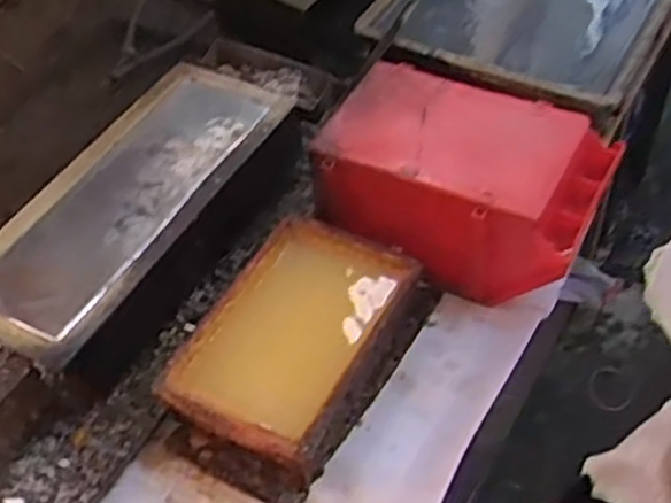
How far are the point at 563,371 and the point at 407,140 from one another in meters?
1.065

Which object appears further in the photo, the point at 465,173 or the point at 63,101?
the point at 63,101

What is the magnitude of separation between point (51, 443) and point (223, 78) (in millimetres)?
382

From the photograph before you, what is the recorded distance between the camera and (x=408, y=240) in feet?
2.427

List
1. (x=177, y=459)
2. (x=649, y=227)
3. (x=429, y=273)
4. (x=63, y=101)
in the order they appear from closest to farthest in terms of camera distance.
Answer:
(x=177, y=459) < (x=429, y=273) < (x=63, y=101) < (x=649, y=227)

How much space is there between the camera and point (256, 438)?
609 mm

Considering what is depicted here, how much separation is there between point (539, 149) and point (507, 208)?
0.271 feet

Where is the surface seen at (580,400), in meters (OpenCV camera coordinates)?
(0.470, 0.285, 1.625)

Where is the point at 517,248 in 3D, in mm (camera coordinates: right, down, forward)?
(146, -2, 681)

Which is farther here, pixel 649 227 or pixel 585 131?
pixel 649 227

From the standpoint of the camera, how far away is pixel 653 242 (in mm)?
1935

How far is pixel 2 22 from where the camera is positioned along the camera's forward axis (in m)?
1.126

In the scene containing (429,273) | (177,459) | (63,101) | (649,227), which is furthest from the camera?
(649,227)

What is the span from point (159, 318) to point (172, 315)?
0.041 feet

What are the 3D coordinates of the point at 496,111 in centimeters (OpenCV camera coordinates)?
(13.7, -11.9, 72.4)

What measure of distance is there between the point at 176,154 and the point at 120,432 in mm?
250

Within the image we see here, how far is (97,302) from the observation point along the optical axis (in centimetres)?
67.1

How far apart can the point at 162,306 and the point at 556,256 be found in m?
0.343

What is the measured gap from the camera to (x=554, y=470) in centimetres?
154.0

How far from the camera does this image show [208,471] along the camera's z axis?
0.660m

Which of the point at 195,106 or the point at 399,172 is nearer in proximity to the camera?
the point at 399,172

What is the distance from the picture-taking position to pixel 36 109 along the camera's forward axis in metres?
0.984

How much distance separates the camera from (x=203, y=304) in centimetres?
76.7
